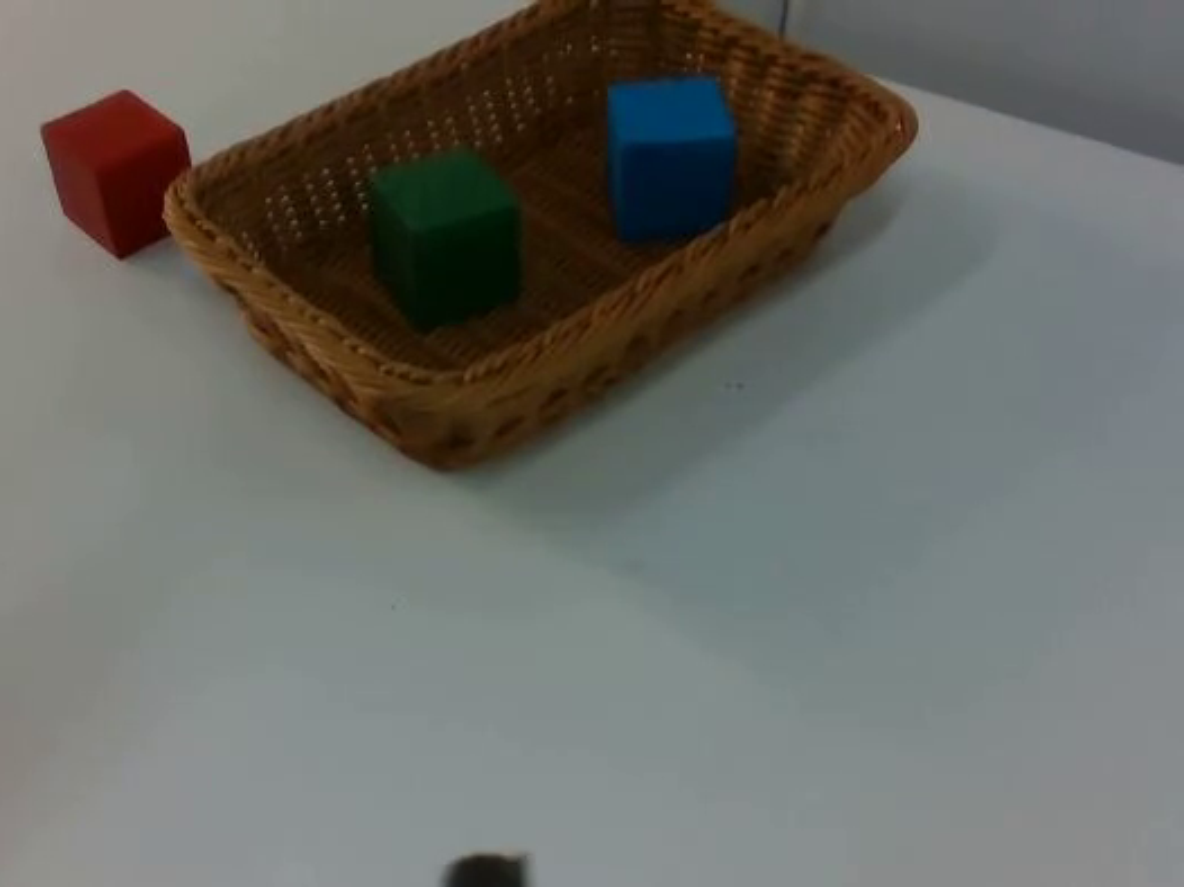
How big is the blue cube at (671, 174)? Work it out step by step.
Real size ≈ 6.9 cm
Opposite edges: (671, 79), (671, 239)
Apparent size = 239 - 79 = 160 px
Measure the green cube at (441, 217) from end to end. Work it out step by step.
Real size ≈ 6.8 cm
Opposite edges: (427, 159), (467, 318)
Apparent size = √((467 - 427)² + (318 - 159)²) = 164 px
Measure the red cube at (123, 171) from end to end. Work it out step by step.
Real size ≈ 6.6 cm
Opposite edges: (94, 104), (153, 240)
Apparent size = √((153 - 94)² + (240 - 104)²) = 148 px
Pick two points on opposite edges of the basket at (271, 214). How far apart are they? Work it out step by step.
Real size ≈ 28.5 cm
Opposite edges: (268, 349), (838, 64)
Apparent size = √((838 - 268)² + (349 - 64)²) = 637 px
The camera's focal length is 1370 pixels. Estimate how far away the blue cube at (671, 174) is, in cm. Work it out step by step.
Distance = focal length × real size / apparent size = 1370 × 6.9 / 160 = 59.1 cm
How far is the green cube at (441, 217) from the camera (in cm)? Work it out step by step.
Distance = focal length × real size / apparent size = 1370 × 6.8 / 164 = 56.8 cm
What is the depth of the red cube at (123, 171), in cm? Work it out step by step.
Distance = focal length × real size / apparent size = 1370 × 6.6 / 148 = 61.1 cm
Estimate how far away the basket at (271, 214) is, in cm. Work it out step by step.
Distance = focal length × real size / apparent size = 1370 × 28.5 / 637 = 61.3 cm
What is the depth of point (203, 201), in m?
0.58
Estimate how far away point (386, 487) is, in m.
0.55
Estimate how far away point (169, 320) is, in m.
0.62
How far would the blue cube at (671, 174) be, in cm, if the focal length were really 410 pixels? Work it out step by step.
Distance = focal length × real size / apparent size = 410 × 6.9 / 160 = 17.7 cm
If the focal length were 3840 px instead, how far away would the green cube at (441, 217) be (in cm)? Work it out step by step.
Distance = focal length × real size / apparent size = 3840 × 6.8 / 164 = 159.2 cm
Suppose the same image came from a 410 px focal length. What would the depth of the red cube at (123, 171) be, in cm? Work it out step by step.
Distance = focal length × real size / apparent size = 410 × 6.6 / 148 = 18.3 cm
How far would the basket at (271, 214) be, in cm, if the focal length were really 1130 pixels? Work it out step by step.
Distance = focal length × real size / apparent size = 1130 × 28.5 / 637 = 50.6 cm
